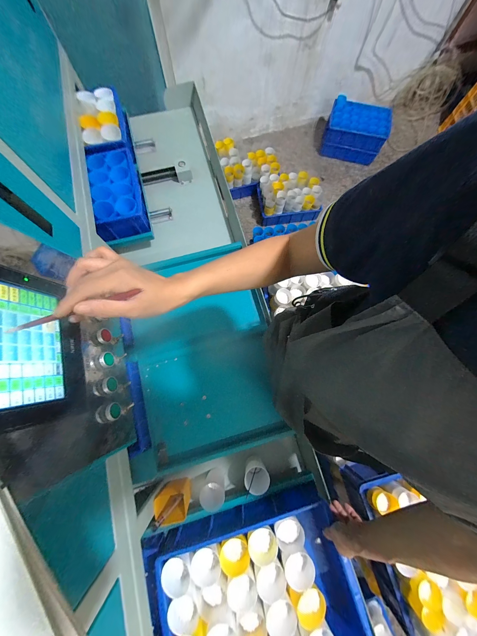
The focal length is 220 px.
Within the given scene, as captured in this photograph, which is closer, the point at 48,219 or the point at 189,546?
the point at 48,219

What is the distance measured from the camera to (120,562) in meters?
0.38

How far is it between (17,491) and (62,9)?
1525 millimetres

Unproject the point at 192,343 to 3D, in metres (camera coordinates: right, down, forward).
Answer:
(-0.141, 0.079, 0.665)

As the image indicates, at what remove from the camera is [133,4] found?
82.3 cm

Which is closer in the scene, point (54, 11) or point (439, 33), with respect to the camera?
point (54, 11)

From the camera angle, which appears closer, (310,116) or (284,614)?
(284,614)

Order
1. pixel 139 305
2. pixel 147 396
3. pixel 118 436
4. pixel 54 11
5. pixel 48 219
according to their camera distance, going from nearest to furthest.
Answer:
pixel 139 305, pixel 118 436, pixel 48 219, pixel 147 396, pixel 54 11

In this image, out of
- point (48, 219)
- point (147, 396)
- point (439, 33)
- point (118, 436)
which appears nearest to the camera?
point (118, 436)

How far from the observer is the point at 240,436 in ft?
2.00

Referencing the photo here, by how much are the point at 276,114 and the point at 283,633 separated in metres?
2.27

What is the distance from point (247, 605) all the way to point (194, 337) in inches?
23.40

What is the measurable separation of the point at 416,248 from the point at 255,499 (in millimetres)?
649

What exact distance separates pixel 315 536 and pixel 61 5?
1.94 metres

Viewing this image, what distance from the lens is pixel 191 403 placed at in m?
0.64

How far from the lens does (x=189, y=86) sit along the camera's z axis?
917 mm

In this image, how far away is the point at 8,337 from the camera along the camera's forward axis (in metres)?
0.26

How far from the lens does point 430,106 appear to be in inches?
61.71

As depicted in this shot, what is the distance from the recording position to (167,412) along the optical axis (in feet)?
2.05

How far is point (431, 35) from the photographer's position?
128.9 cm

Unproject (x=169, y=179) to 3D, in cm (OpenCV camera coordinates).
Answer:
(-27.1, -54.6, 84.9)

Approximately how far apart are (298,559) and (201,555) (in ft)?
0.71

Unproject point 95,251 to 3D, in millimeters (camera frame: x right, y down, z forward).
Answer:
(-179, -83, 269)
